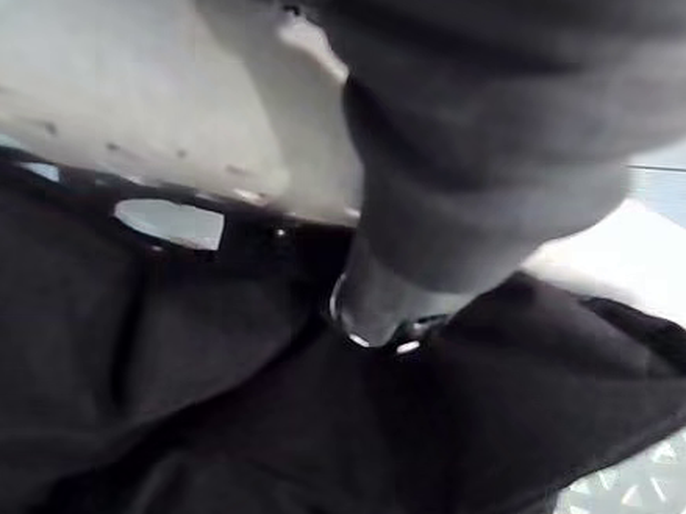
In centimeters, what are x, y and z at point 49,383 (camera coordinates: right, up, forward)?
(-5.0, -2.2, 7.8)

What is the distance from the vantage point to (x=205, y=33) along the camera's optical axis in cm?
6.1

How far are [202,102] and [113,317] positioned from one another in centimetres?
4.0

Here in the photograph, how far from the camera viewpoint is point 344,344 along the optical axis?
0.330 feet

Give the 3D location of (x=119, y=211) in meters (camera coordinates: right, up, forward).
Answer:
(-0.044, 0.009, 0.089)

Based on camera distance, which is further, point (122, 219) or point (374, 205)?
point (122, 219)

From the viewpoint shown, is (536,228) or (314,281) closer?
(536,228)

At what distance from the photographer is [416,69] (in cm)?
4.8

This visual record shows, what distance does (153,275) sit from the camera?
0.265 feet

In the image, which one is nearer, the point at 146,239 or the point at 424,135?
the point at 424,135

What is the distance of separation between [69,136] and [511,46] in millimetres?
62

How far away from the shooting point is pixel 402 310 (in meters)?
0.079

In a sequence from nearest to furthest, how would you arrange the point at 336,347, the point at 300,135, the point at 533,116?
the point at 533,116 → the point at 300,135 → the point at 336,347

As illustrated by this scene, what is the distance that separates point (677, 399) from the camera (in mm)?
96

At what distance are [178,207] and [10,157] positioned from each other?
0.095 ft

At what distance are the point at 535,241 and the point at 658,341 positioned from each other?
2.44 inches

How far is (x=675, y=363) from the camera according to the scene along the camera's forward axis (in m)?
0.101

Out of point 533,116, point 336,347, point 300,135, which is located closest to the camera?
point 533,116

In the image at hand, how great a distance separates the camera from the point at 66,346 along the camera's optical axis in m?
0.077

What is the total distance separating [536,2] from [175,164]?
0.052 meters

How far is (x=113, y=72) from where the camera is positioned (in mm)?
61

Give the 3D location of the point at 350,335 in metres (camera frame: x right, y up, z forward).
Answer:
(0.001, -0.015, 0.092)

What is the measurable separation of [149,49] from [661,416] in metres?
0.110
